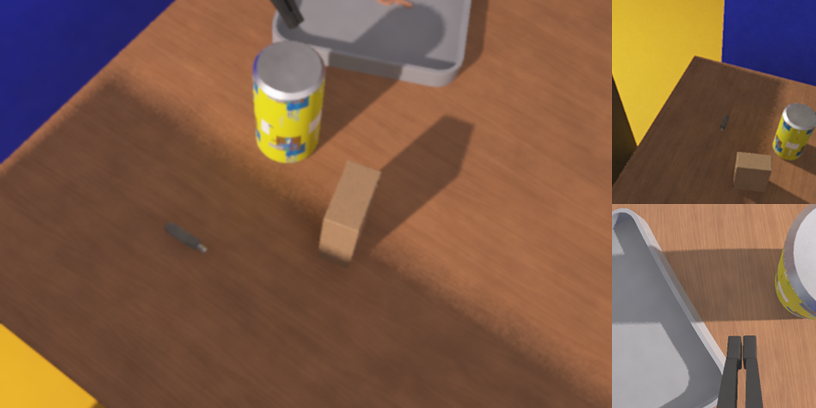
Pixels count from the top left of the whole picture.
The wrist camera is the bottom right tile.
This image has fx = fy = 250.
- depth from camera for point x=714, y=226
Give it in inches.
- roughly 9.5 inches
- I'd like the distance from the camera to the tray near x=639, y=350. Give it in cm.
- roughly 25.1 centimetres
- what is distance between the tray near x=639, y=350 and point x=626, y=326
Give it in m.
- roughly 0.028 metres
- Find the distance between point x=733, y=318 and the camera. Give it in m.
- roughly 0.236 metres
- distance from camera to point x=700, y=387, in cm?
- roughly 23.8 centimetres
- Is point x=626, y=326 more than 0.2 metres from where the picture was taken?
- yep
